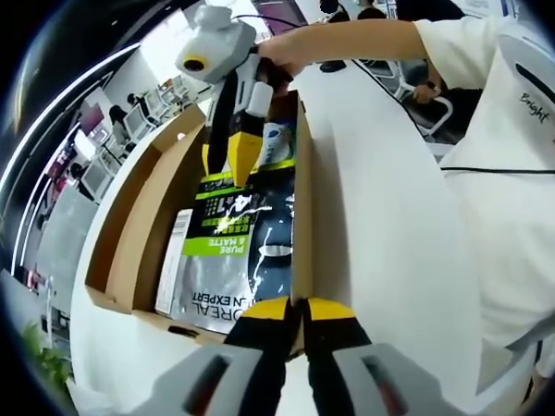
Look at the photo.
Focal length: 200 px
The distance from the camera to the tabletop located at (373,201) is 20.9 centimeters.
Point (143,189) appears at a camera distance of 28.1 centimeters.
Looking through the camera, the black-and-green pouch located at (235,243) is about 16.0 centimeters away.
The estimated depth of point (429,354) from the camera is 9.6 centimeters.
Relative to the camera, point (167,104) is deeper than point (363,341) by 266.4 centimeters.
